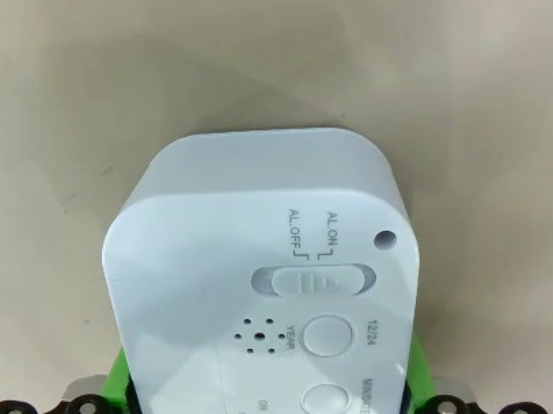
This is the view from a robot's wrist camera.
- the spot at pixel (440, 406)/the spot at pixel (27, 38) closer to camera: the spot at pixel (440, 406)
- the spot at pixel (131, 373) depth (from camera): 4.2 in
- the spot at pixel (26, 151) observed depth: 5.7 in
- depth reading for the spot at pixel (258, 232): 3.7 in
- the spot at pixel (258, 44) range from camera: 5.1 in
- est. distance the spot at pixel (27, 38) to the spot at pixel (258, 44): 2.8 in
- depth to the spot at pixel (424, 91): 5.2 in
